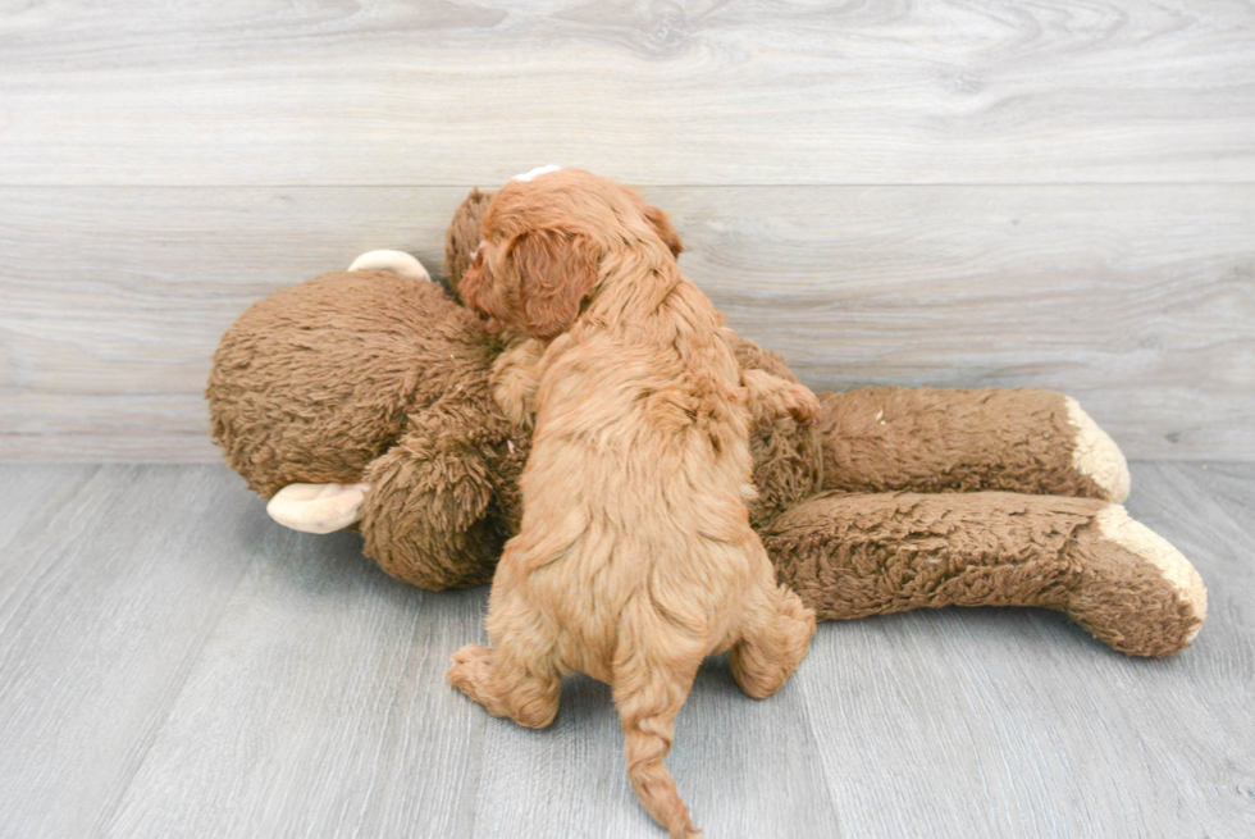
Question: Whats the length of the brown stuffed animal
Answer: Along its longest axis, the brown stuffed animal measures 53.0 centimeters.

